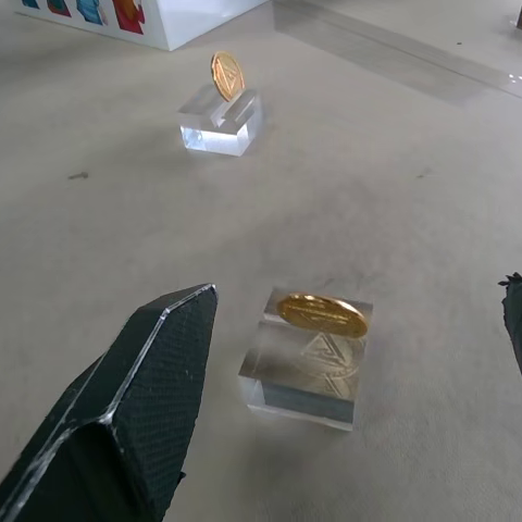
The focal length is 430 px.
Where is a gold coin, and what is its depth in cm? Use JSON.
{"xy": [311, 312], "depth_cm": 11.8}
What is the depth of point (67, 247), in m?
0.165
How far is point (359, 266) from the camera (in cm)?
15.6
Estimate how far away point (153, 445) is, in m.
0.067
